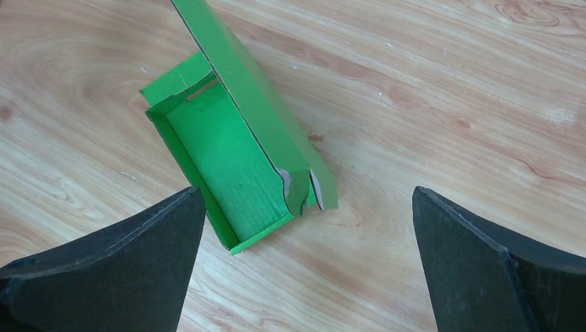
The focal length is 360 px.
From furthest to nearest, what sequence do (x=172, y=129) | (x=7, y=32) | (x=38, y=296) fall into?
(x=7, y=32), (x=172, y=129), (x=38, y=296)

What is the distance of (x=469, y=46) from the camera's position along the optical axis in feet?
0.861

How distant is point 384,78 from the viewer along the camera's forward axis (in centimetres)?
26.8

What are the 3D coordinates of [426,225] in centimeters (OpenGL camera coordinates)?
(4.7, -2.1, -12.7)

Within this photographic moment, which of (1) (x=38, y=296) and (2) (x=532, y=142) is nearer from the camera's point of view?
(1) (x=38, y=296)

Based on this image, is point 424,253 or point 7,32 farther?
point 7,32

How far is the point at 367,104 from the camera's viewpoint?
0.875ft

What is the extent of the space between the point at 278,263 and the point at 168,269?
0.491ft

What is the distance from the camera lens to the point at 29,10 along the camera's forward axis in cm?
32.9

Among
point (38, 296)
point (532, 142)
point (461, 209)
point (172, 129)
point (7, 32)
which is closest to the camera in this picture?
point (38, 296)

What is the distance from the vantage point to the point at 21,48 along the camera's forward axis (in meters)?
0.323

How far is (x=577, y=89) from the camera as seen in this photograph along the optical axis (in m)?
0.245

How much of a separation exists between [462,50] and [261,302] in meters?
0.234

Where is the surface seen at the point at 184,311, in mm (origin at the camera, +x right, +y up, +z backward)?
(-76, -102, -260)

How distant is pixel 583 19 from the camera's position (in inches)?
9.96

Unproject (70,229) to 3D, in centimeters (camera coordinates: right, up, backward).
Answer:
(-17.0, -4.8, -28.5)

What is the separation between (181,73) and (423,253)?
0.208 metres

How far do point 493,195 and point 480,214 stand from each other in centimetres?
1.6

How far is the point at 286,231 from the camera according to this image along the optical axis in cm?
25.9

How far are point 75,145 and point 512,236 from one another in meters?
0.312

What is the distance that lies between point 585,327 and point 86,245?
10.2 centimetres

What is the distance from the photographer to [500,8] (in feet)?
0.866

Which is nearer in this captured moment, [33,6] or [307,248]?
[307,248]
